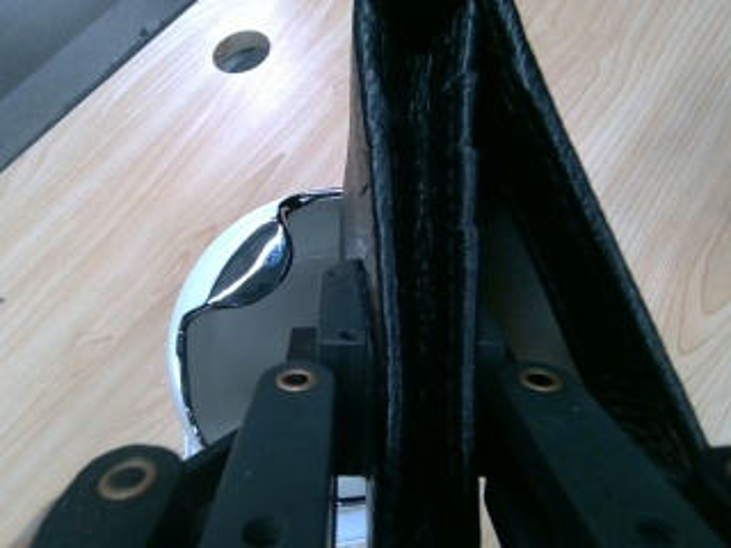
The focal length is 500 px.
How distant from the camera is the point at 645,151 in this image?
325mm

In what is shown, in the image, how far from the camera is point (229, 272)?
0.18 metres

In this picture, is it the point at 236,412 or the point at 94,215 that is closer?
the point at 236,412

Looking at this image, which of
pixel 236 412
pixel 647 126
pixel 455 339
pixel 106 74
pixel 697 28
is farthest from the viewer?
pixel 106 74

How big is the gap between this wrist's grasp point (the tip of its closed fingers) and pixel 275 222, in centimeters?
9.0

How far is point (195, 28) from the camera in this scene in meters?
0.42

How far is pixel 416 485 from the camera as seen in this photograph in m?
0.08

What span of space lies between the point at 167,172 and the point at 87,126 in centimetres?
9.4

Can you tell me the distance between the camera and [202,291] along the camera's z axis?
0.597 feet

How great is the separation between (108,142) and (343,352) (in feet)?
1.23

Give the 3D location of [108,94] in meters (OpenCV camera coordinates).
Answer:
(-0.213, -0.149, 0.398)

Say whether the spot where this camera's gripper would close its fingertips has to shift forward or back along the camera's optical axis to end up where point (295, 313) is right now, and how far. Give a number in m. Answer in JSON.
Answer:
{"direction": "forward", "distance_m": 0.066}

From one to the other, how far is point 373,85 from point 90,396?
294 millimetres

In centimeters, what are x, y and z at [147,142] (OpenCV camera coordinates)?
(-16.8, -10.1, 37.2)

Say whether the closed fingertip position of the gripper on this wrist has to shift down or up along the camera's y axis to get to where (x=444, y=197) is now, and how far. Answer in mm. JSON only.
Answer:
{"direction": "up", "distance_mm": 19}

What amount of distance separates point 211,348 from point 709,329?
0.26 meters

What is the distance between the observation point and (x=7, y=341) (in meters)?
0.31

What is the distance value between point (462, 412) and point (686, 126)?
1.119 feet

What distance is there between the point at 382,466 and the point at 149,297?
0.28m

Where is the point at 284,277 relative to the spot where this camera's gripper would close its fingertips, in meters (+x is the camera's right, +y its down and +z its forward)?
(-0.033, -0.006, 0.069)

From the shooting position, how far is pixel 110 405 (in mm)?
288

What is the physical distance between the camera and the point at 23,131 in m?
1.17

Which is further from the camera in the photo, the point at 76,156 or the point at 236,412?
the point at 76,156

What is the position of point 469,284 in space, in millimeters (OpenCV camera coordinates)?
(15, 1, 73)

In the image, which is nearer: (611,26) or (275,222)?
(275,222)

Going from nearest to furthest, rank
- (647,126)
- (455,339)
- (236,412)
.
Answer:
1. (455,339)
2. (236,412)
3. (647,126)

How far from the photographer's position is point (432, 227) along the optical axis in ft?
0.25
